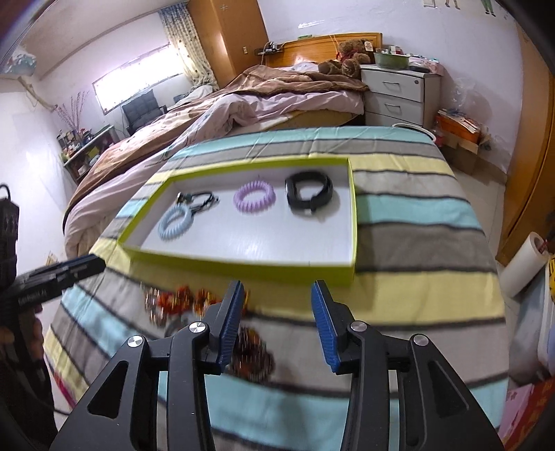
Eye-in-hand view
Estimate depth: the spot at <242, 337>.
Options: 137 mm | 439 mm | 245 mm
137 mm
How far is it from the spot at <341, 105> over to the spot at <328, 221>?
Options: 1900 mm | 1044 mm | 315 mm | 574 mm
1044 mm
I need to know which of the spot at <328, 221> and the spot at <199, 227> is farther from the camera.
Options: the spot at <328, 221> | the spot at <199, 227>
the spot at <199, 227>
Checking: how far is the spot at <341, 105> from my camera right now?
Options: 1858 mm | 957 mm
957 mm
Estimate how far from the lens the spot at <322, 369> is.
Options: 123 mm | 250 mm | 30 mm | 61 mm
123 mm
